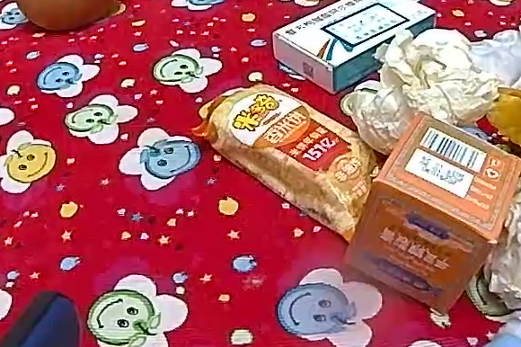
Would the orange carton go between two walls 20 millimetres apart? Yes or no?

No.

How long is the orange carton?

61 millimetres.

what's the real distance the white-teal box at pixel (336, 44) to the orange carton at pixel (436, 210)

152 millimetres.

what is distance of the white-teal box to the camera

299 millimetres.

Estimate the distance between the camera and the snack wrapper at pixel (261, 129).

245 millimetres.

